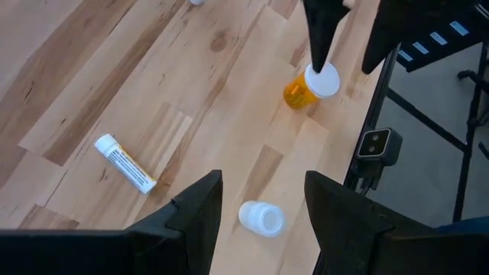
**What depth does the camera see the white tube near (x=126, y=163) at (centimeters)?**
25.3 centimeters

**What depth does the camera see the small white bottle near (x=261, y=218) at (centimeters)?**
24.4 centimeters

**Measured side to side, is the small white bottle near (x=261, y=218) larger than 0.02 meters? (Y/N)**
Y

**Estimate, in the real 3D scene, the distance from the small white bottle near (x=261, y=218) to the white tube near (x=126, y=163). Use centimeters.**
14.8 centimeters

